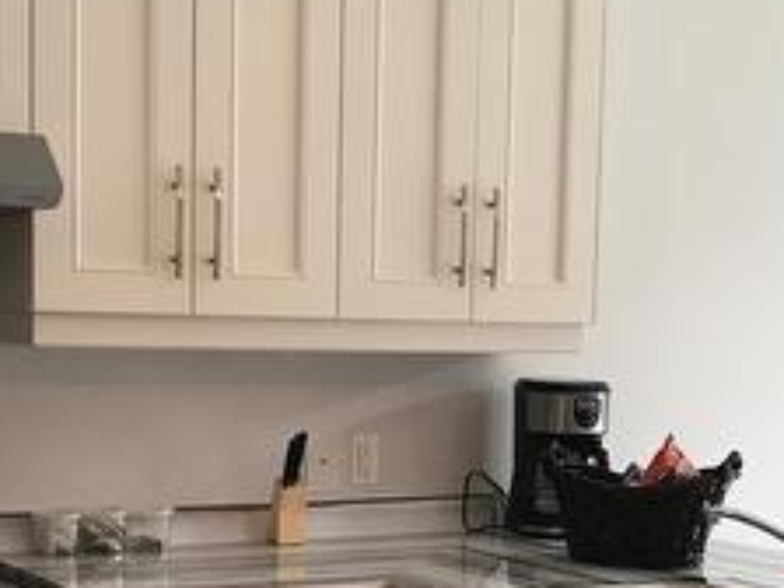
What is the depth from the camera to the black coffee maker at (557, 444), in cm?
377.1
